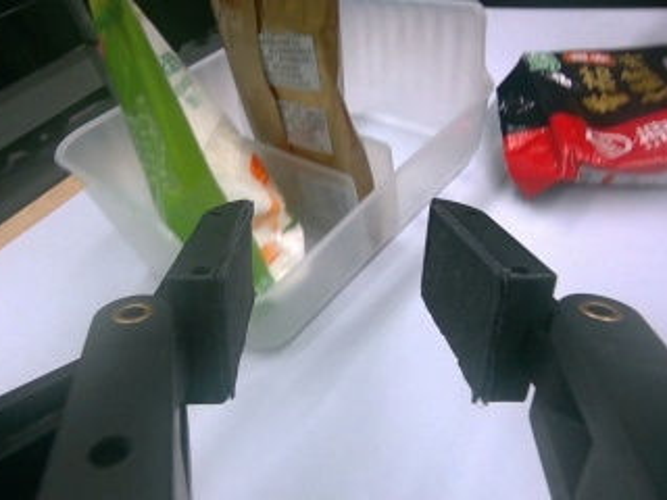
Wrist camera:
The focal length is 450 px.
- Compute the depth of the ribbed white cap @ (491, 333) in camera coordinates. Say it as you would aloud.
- ribbed white cap not visible
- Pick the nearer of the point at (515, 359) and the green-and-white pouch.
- the point at (515, 359)
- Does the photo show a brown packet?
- yes
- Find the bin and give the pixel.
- (342, 259)
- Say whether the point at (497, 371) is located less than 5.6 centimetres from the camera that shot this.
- no
